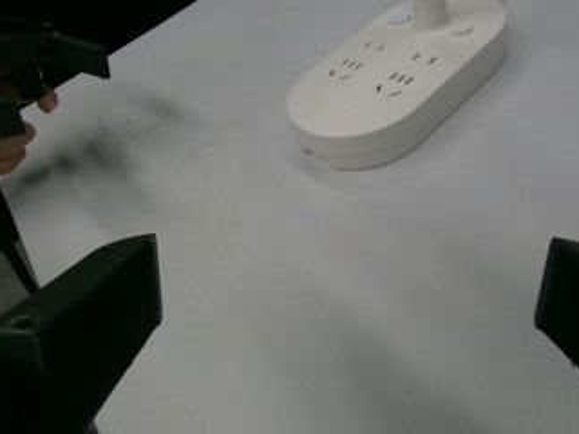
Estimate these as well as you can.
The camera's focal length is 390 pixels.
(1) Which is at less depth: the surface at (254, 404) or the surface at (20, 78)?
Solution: The surface at (254, 404)
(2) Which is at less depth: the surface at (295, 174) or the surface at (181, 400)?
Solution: The surface at (181, 400)
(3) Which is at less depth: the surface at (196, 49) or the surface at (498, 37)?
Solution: The surface at (498, 37)
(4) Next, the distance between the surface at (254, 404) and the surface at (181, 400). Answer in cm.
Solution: 4.0 centimeters
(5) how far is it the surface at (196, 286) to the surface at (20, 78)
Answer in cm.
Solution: 22.7 centimeters
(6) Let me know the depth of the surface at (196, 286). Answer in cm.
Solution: 24.2 centimeters
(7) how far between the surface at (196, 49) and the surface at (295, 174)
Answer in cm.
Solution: 26.6 centimeters
